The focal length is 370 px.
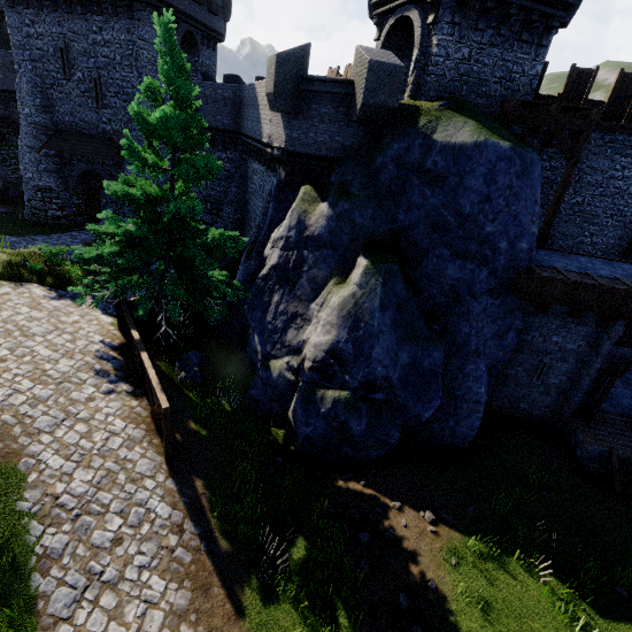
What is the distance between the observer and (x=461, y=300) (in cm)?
1220

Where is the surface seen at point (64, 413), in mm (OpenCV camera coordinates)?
(-6720, 2581, 9705)

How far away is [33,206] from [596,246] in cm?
3512

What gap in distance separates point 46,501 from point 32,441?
1.60m

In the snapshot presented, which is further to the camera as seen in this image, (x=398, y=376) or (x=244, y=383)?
(x=244, y=383)

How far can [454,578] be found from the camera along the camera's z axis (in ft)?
30.2

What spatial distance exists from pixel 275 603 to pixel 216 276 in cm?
970

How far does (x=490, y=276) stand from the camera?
1221cm

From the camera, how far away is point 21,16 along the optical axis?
21303mm

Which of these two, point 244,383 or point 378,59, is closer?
point 378,59

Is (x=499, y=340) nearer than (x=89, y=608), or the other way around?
(x=89, y=608)

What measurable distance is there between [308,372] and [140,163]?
8374mm

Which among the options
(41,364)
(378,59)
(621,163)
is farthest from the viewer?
(621,163)

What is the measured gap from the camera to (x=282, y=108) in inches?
519

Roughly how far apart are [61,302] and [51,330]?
209 centimetres

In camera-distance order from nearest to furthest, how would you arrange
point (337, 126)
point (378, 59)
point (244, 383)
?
point (378, 59) < point (337, 126) < point (244, 383)

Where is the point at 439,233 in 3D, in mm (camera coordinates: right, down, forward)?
(4030, -2711, 12082)

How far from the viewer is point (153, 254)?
11.3 meters

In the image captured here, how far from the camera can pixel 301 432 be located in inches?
474

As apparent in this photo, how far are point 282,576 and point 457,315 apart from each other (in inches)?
348

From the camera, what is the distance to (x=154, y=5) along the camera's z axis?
20015 mm

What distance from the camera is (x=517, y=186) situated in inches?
471

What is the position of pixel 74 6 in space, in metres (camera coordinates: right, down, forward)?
(-14.37, -18.42, 20.56)
